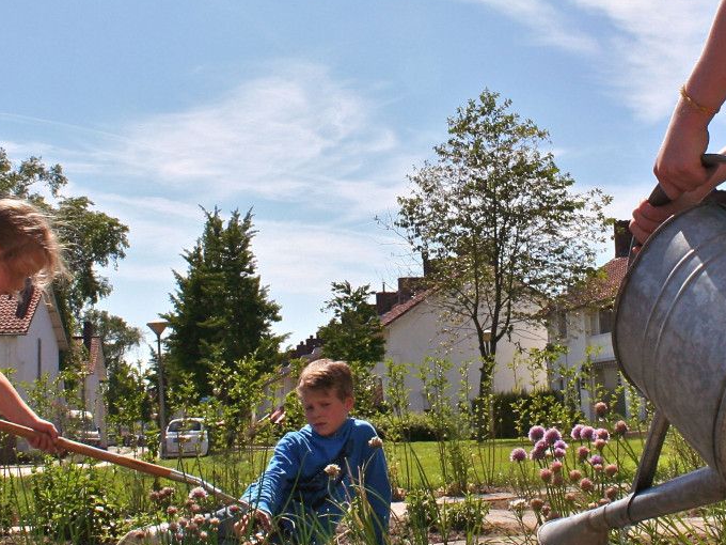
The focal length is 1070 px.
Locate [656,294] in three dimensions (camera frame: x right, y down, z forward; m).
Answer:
(0.46, 0.03, 1.68)

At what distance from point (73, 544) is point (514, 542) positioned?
1342 mm

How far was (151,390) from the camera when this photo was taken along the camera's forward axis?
6.07m

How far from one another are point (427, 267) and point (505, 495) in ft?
75.7

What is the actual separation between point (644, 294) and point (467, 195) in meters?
27.1

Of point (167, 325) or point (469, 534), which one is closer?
point (469, 534)

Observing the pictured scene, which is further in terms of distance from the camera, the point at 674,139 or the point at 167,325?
the point at 167,325

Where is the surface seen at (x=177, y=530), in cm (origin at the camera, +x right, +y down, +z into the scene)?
(-53, 73, 308)

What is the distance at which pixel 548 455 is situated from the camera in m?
3.48

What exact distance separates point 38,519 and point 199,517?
0.78 metres

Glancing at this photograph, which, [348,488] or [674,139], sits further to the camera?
[348,488]

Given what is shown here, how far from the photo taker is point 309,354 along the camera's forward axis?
6096 centimetres

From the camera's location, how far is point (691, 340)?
1577 mm

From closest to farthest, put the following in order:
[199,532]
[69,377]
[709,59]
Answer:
[709,59] → [199,532] → [69,377]

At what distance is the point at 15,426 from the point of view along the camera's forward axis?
3.22 m

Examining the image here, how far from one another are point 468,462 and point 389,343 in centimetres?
4267

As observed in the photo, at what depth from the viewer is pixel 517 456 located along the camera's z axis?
3.17m

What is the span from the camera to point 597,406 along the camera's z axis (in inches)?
115

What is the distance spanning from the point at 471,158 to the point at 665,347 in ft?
89.5

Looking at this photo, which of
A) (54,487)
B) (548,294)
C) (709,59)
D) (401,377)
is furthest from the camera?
(548,294)

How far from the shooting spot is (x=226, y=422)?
17.7ft

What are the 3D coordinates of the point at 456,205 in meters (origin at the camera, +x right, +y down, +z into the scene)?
(2.50, -1.79, 28.72)

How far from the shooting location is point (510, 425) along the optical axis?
29.7 m
